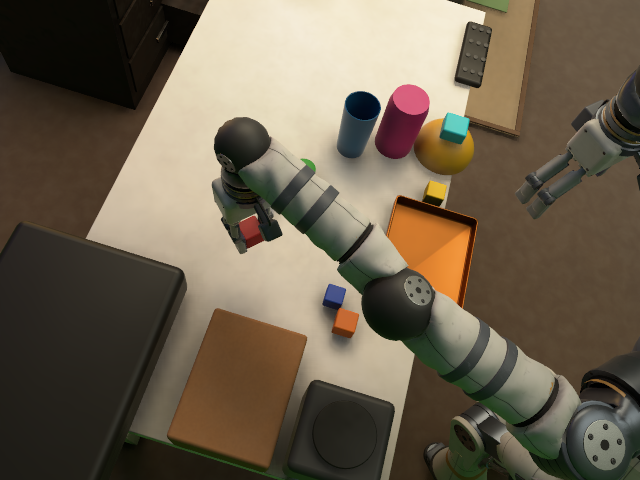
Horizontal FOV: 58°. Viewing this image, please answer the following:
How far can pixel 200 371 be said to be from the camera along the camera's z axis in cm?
84.7

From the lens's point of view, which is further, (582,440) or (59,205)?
(59,205)

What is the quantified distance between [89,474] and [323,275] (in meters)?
0.475

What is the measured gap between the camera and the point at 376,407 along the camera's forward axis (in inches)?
32.57

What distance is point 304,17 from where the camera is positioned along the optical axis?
1.286 m

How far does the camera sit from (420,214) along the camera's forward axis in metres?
1.107

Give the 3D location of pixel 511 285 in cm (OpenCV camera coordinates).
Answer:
(62.5, 14.9, 190.3)

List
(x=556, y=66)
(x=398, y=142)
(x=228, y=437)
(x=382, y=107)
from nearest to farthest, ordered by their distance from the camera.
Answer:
(x=228, y=437) < (x=398, y=142) < (x=382, y=107) < (x=556, y=66)

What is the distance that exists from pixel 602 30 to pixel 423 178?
1.822 meters

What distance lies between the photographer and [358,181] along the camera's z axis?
1.124 m

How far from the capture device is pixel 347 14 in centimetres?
130.6

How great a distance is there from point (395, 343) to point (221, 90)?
23.87 inches

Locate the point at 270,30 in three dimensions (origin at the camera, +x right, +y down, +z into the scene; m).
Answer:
(-0.107, -0.452, 1.258)

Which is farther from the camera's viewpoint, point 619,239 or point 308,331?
point 619,239

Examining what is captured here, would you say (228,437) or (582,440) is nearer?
(582,440)

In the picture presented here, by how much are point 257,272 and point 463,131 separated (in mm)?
467

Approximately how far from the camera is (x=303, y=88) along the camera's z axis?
1.203 m

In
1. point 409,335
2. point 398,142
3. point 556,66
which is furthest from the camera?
point 556,66

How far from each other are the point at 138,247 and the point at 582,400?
726 mm

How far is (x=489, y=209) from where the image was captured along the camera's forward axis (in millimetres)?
2016

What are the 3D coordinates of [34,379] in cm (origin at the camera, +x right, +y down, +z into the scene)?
(-40.3, 19.7, 82.3)

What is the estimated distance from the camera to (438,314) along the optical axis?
67.6cm

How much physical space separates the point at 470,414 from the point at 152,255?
2.533 ft
